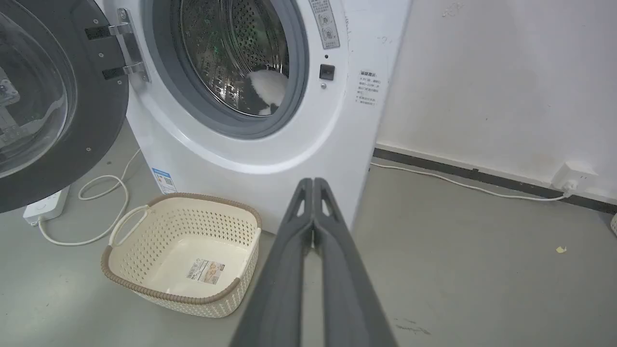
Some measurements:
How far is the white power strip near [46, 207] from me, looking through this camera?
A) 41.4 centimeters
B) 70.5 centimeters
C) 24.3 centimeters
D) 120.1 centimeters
B)
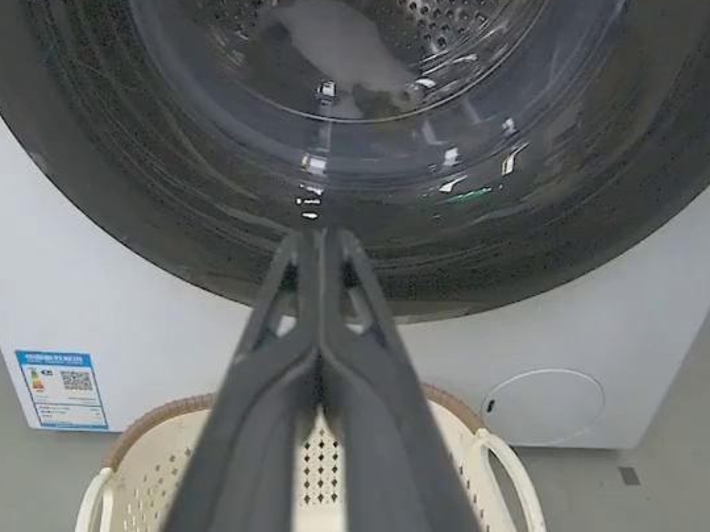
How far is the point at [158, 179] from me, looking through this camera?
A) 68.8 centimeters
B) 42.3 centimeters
B)
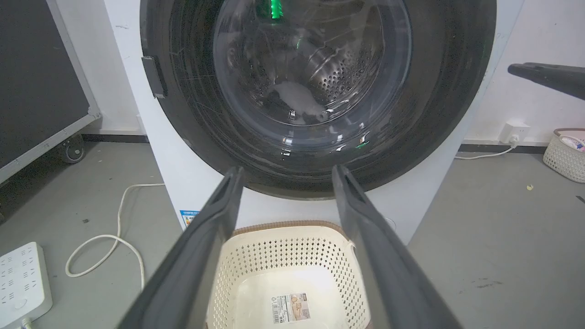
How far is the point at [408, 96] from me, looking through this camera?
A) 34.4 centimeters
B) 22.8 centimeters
A)
